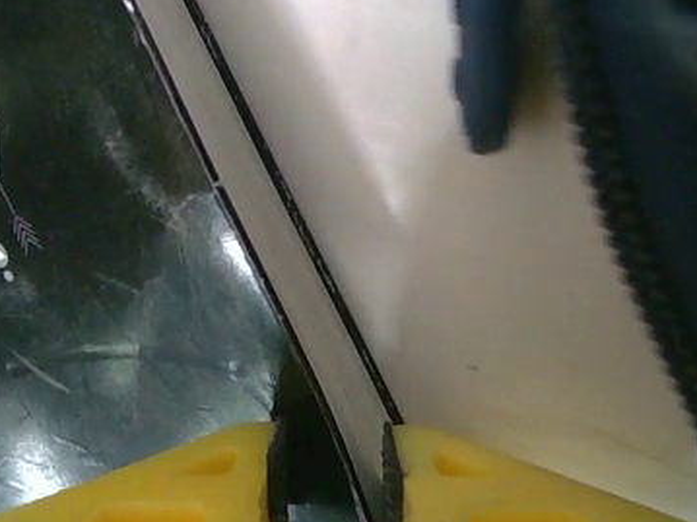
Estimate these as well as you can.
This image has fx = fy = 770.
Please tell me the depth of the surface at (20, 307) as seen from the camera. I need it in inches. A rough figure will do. 4
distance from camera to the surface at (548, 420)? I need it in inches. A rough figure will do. 4
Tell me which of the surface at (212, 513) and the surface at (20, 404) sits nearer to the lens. surface at (212, 513)
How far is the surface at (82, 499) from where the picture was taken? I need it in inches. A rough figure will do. 3
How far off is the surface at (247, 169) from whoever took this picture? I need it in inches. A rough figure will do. 4
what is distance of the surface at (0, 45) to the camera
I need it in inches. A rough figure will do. 4
